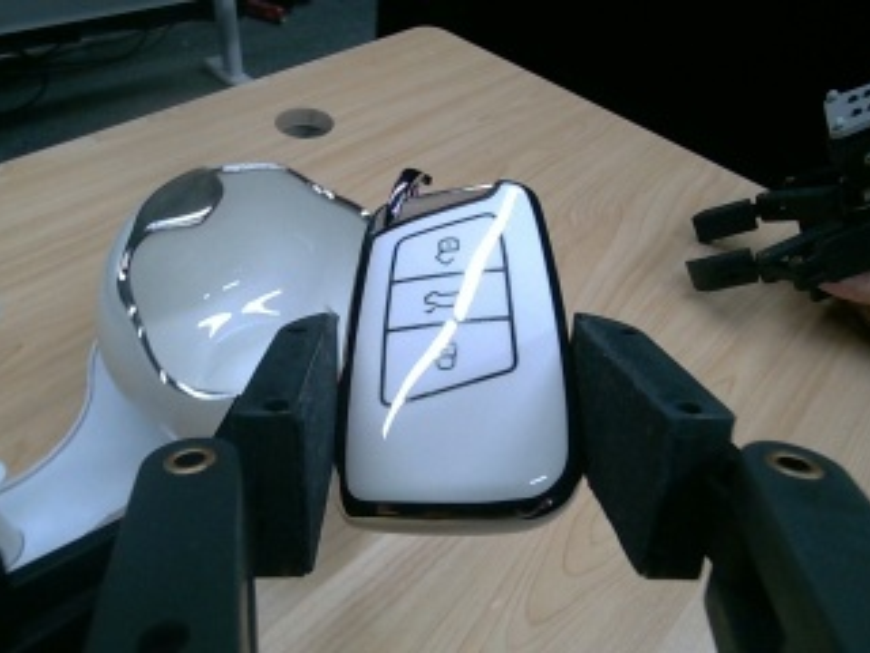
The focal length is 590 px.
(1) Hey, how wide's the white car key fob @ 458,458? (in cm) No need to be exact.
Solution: 4 cm.
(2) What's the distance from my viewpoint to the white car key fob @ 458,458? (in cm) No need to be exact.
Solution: 9 cm.
